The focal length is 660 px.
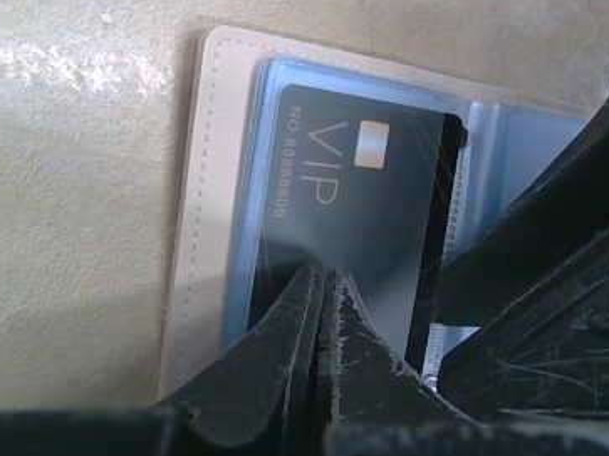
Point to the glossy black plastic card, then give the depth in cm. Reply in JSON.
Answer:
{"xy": [366, 210], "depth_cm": 16.7}

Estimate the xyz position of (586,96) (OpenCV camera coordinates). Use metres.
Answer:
(0.099, -0.046, 0.219)

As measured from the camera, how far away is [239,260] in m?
0.152

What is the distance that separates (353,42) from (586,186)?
7.0cm

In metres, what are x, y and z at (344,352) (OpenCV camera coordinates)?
(0.006, 0.018, 0.096)

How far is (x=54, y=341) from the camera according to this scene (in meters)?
0.133

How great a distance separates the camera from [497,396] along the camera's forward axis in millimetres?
130

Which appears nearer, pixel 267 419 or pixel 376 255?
pixel 267 419

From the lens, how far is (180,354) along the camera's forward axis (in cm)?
14.8

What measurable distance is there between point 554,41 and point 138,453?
0.683 feet

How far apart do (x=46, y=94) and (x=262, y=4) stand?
0.169 feet

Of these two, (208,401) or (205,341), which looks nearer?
(208,401)

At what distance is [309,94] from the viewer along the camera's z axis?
0.153 meters

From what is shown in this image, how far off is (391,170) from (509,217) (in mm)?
33

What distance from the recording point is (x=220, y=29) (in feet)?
0.467

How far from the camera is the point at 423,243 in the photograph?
17.9 cm

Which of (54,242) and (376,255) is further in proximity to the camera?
(376,255)

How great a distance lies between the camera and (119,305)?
0.140 m
